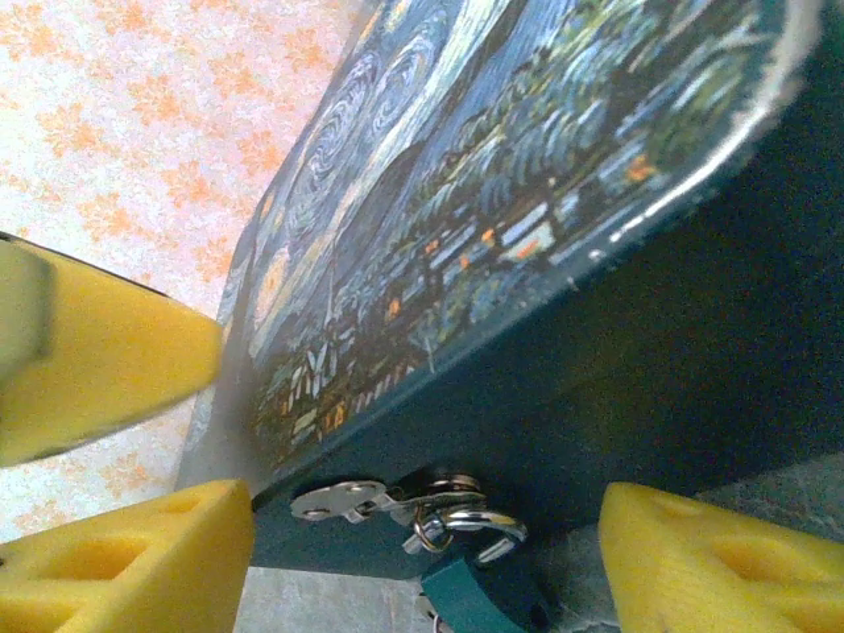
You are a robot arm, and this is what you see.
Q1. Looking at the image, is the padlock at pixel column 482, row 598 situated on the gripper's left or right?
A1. To grasp the padlock at pixel column 482, row 598, the jaws have to slide right.

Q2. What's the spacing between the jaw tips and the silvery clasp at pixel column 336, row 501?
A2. Measured from the fingertips, the silvery clasp at pixel column 336, row 501 is 1.7cm away.

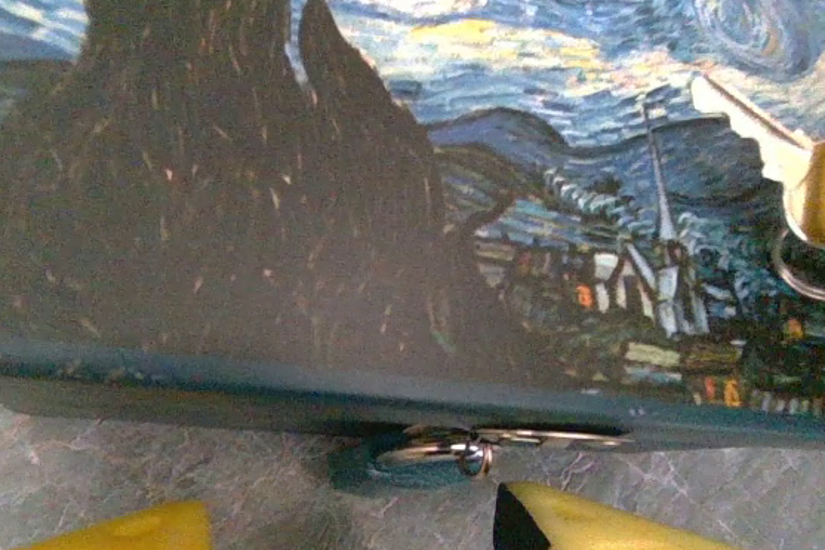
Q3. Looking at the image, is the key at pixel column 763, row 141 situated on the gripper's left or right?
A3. To grasp the key at pixel column 763, row 141, the jaws have to slide right.

